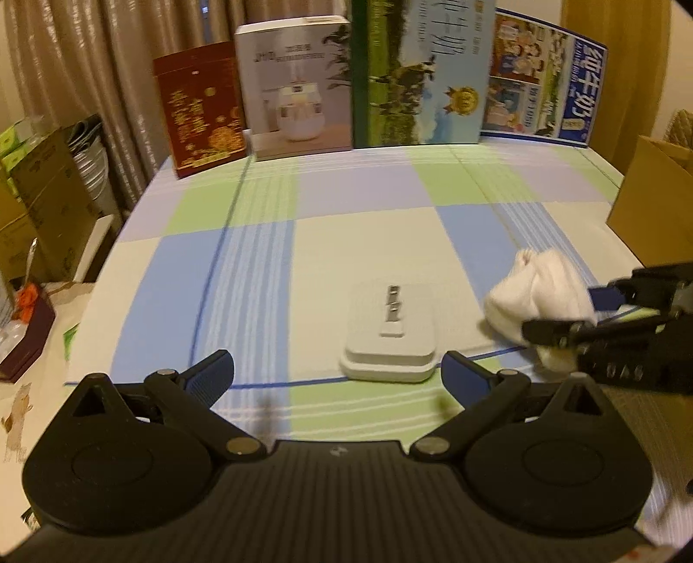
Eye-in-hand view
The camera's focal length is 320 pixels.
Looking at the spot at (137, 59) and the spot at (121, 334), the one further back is the spot at (137, 59).
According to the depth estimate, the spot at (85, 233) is 0.855 meters from the camera.
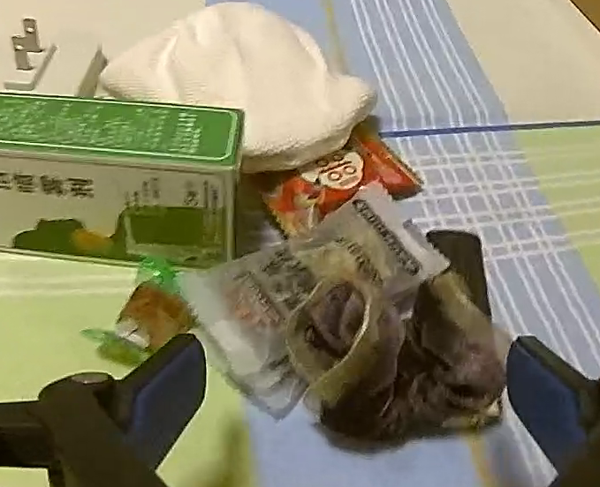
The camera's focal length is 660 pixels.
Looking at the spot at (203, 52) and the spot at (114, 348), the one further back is the spot at (203, 52).
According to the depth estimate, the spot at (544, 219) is 0.270 meters from the camera.
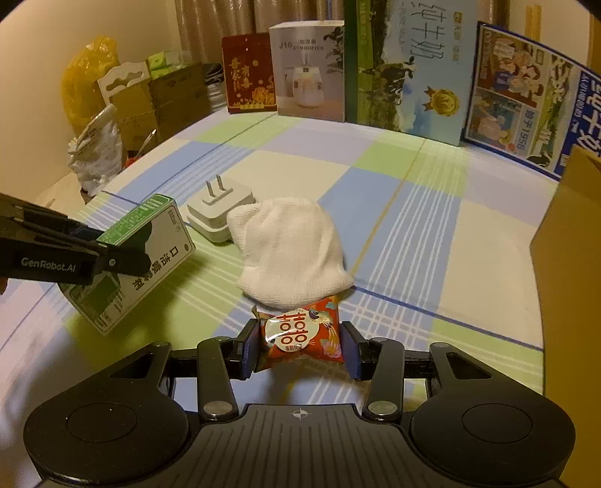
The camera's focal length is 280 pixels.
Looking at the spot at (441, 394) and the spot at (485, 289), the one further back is the spot at (485, 289).
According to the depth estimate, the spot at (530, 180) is 0.318 meters from the camera.
